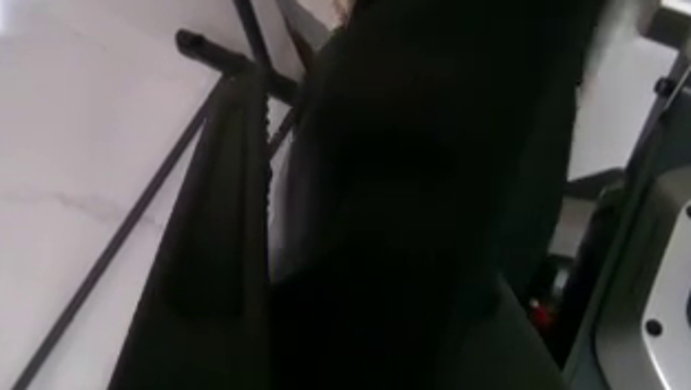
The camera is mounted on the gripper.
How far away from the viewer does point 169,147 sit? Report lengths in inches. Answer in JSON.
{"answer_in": 48.2}
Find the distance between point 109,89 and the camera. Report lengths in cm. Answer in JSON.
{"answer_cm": 127.1}
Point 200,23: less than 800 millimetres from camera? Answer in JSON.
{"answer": false}
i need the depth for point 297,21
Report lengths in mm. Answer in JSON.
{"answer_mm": 1029}
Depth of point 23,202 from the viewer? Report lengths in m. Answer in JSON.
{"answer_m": 1.202}
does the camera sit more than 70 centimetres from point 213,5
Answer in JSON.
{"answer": true}
